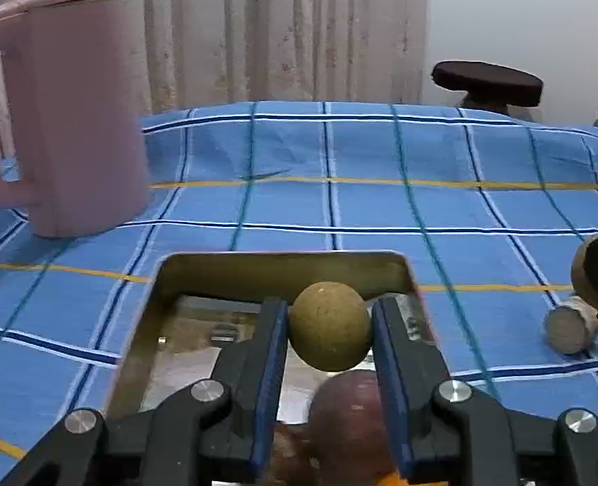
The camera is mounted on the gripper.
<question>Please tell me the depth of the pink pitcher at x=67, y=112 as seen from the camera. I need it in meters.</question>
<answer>0.299 meters</answer>
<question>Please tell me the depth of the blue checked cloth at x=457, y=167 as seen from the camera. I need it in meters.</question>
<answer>0.414 meters</answer>
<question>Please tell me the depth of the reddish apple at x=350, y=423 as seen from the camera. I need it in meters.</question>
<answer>0.154 meters</answer>
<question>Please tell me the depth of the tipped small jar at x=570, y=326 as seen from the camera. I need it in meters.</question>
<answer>0.219 meters</answer>
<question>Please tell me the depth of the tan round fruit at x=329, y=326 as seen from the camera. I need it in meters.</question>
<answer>0.114 meters</answer>
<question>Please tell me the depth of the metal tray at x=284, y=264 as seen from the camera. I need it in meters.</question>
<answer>0.255 meters</answer>
